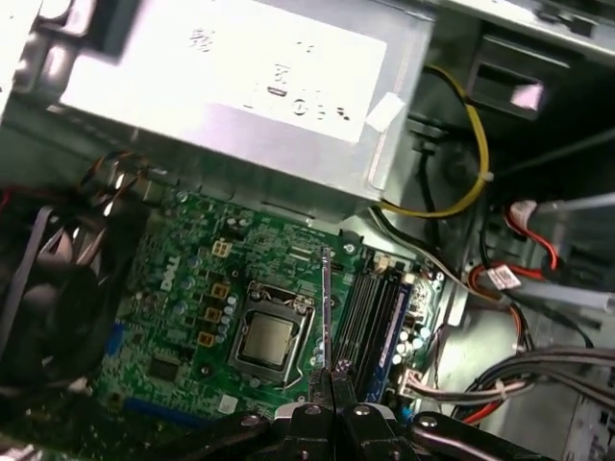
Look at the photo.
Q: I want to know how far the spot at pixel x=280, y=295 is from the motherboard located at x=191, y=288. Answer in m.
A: 0.067m
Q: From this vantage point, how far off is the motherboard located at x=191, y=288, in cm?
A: 28.5cm
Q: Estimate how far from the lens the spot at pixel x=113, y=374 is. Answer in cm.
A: 28.1cm
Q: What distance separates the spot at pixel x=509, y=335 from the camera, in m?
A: 0.309m
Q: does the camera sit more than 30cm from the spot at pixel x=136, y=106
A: No
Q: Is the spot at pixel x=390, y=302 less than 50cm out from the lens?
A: Yes
